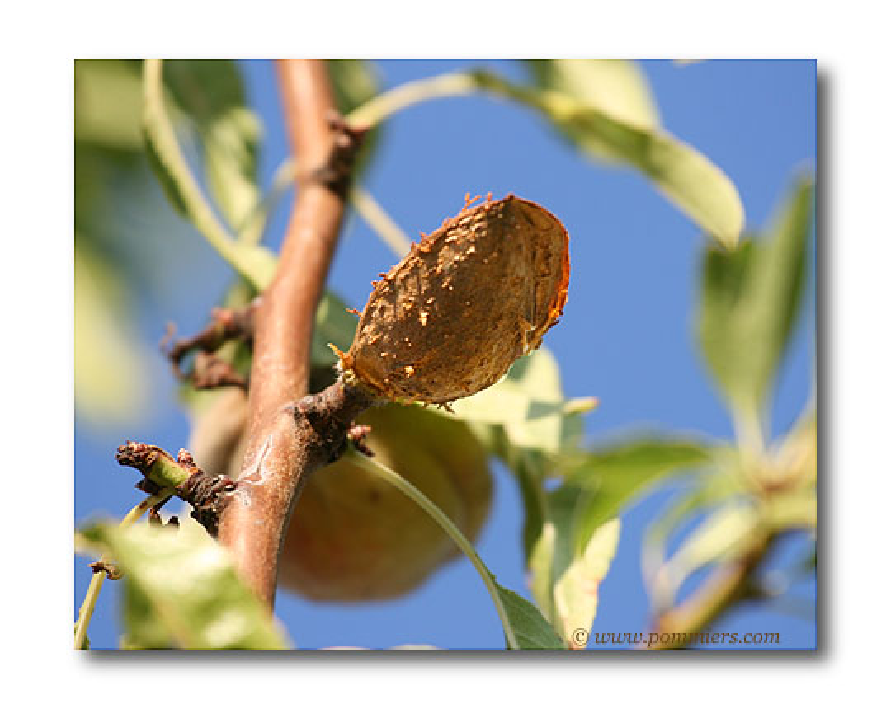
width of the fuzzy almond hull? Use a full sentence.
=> To fit around the fuzzy almond hull, the fingers should spread 2.0 cm.
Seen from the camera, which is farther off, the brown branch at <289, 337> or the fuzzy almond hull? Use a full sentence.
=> In this photo, of the brown branch at <289, 337> and the fuzzy almond hull, the more distant one is the brown branch.
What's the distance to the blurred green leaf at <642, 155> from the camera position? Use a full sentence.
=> As far as I can tell, the blurred green leaf at <642, 155> is 29.9 cm from the camera.
